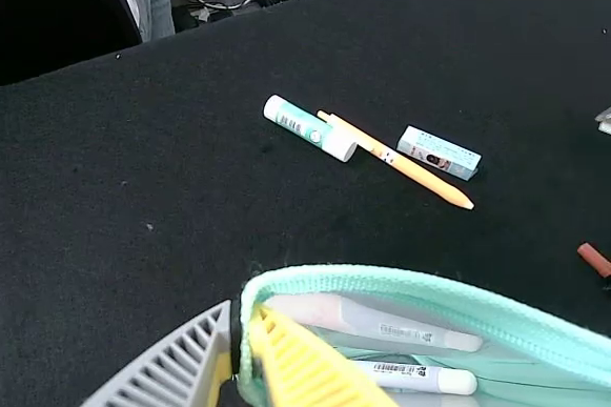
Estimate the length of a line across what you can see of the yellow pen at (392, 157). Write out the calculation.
Physical span ≈ 12.0 cm
Endpoints: (318, 111), (472, 207)
Span in the image = √((472 - 318)² + (207 - 111)²) = 181 px
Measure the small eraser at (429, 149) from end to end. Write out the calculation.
Physical span ≈ 5.1 cm
Endpoints: (402, 138), (477, 169)
Span in the image = √((477 - 402)² + (169 - 138)²) = 81 px
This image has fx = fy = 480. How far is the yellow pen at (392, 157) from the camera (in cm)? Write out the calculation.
Distance from the camera = focal length · physical span / span in the image = 480 · 12.0 / 181 = 31.8 cm
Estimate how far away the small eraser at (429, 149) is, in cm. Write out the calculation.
Distance from the camera = focal length · physical span / span in the image = 480 · 5.1 / 81 = 30.2 cm
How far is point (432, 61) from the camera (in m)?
0.34
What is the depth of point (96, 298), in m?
0.30
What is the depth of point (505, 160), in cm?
31.8
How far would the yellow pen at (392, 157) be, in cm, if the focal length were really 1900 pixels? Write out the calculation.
Distance from the camera = focal length · physical span / span in the image = 1900 · 12.0 / 181 = 126.0 cm
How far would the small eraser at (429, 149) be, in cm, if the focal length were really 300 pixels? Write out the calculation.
Distance from the camera = focal length · physical span / span in the image = 300 · 5.1 / 81 = 18.9 cm
